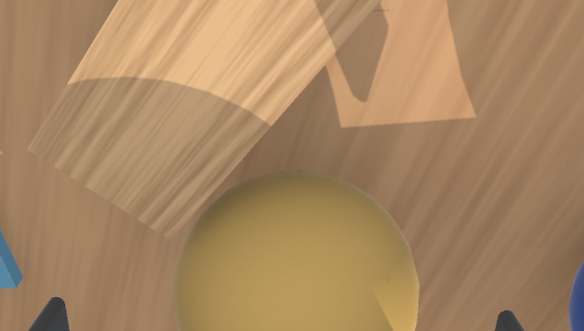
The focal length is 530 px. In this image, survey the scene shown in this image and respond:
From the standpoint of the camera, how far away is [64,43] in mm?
120

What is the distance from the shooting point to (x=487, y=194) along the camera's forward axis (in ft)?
0.444

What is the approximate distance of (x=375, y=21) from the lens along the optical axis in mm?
116

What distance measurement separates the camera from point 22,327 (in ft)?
0.532

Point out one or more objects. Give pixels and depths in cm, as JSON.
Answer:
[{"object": "block", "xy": [206, 63], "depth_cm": 8.6}]

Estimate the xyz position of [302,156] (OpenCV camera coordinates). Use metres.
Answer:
(0.002, -0.002, 0.132)

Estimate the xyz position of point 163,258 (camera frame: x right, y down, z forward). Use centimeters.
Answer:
(-3.6, 2.6, 14.8)

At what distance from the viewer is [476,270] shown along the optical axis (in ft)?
0.482

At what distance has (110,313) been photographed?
158mm

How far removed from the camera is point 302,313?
0.091 meters

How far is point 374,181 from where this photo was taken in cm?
13.4
